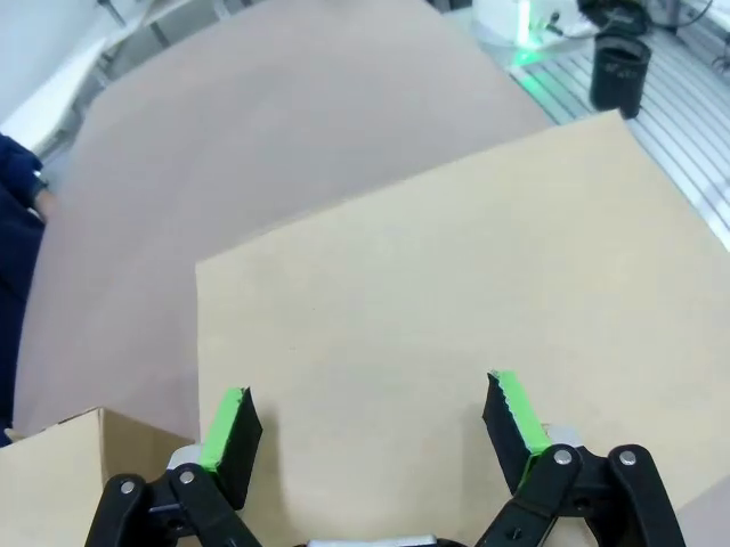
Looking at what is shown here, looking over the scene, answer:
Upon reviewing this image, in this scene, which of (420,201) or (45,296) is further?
(45,296)

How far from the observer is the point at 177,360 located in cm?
29.3

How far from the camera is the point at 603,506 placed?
0.260ft

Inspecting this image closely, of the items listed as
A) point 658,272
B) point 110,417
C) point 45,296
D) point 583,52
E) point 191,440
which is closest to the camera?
point 658,272

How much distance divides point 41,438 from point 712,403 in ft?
1.149

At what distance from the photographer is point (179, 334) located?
304 mm

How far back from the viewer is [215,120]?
44.2cm

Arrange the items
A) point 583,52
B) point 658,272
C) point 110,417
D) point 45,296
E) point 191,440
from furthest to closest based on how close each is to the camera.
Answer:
point 583,52, point 45,296, point 191,440, point 110,417, point 658,272

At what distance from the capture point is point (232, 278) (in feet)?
0.712

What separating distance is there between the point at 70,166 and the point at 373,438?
0.646 metres

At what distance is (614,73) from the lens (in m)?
0.431

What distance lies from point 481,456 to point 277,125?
1.205ft

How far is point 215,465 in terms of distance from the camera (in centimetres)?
9.7

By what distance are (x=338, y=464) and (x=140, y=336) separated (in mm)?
242

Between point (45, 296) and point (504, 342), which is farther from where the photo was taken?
point (45, 296)

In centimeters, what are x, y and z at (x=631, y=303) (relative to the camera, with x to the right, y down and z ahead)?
(11.3, 1.0, 15.0)

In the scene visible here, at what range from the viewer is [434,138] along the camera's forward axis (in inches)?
13.18

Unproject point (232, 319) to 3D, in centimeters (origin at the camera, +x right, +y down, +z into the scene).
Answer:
(-6.8, 2.0, 20.3)

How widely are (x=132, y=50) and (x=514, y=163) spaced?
1797 mm

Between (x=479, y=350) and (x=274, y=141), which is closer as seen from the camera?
(x=479, y=350)

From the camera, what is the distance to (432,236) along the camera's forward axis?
196 millimetres

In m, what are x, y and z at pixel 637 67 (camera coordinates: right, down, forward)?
(0.357, -0.278, 0.407)

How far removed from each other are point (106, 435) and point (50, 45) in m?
2.941
